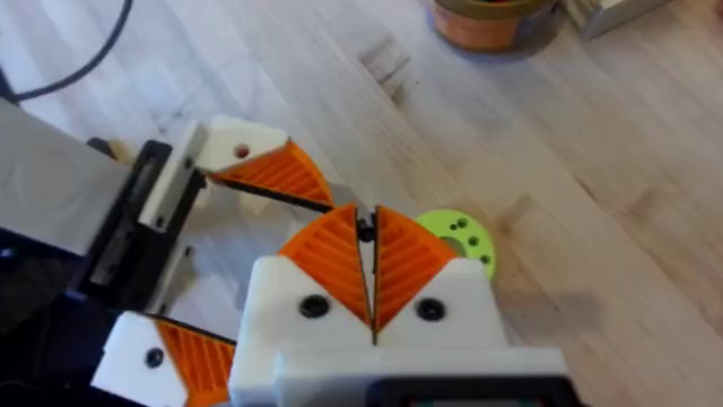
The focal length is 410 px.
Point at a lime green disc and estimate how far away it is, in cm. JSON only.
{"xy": [450, 224], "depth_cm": 38.2}
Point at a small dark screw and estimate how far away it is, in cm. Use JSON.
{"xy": [430, 306], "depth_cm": 13.9}
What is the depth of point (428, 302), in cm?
14.1
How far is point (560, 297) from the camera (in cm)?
37.3
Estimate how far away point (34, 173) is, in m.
0.205
